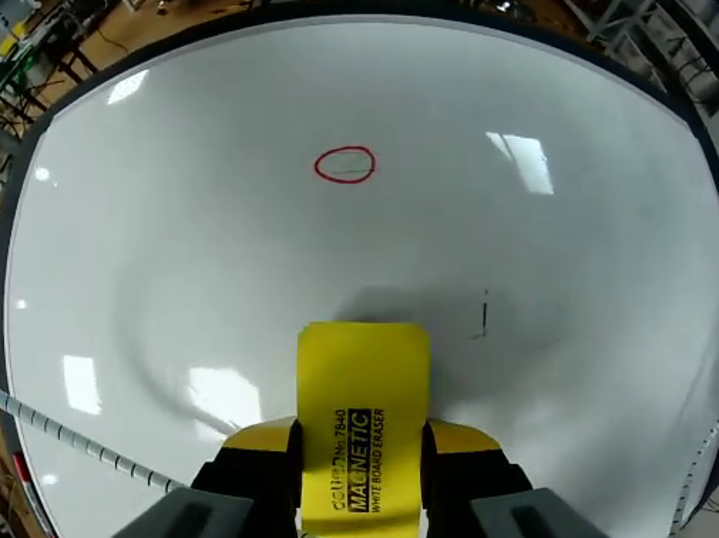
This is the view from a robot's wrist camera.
What is the distance between the camera and the spot at x=382, y=511? A rough figure will do. Spell it out.
eight centimetres
If I'm looking through this camera, how far away is the eraser at x=360, y=414? A rough figure will do. Spell it out.
nine centimetres
Depth reading at the spot at x=222, y=268? A rough figure will do. Spell it out.
fifteen centimetres
Estimate the true distance between the eraser at x=360, y=414 and the spot at x=481, y=347. A rough figure will do. Spell it out.
eight centimetres
